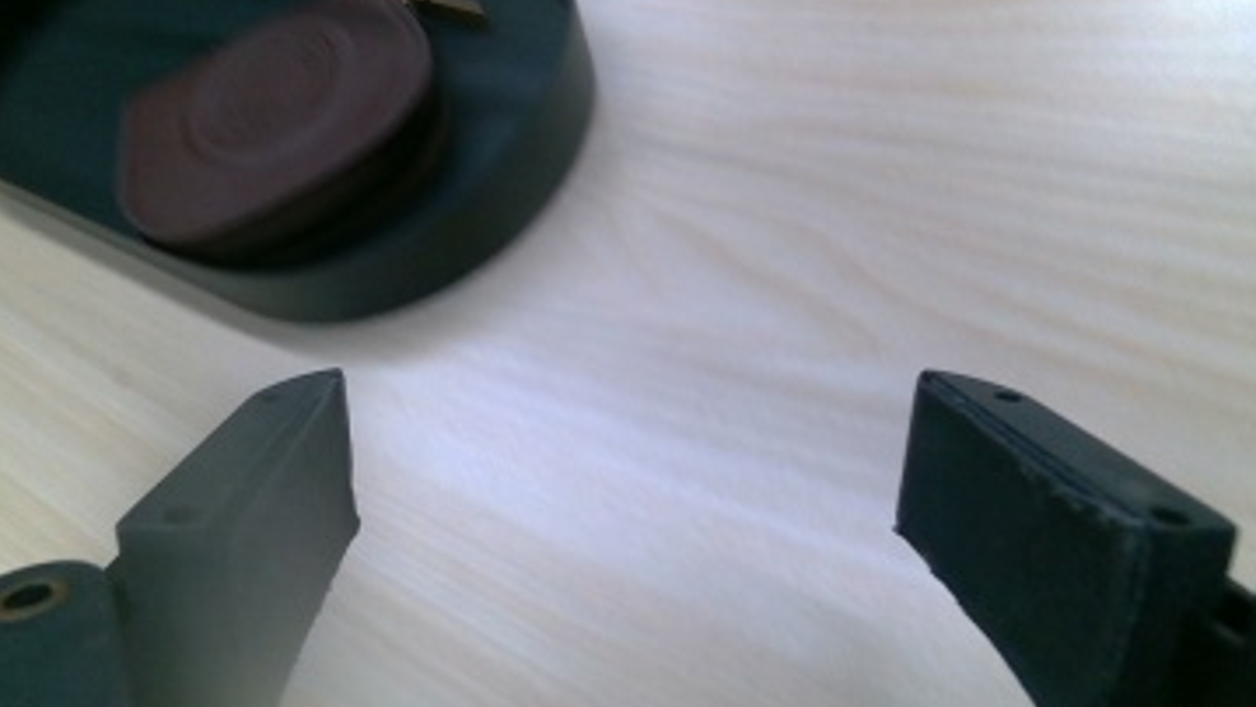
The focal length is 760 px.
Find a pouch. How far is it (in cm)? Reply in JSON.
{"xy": [274, 113], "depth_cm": 22.5}
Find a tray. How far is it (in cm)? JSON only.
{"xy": [397, 278], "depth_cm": 20.7}
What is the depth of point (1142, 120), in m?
0.19
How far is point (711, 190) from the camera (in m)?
0.21
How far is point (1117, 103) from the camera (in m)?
0.19
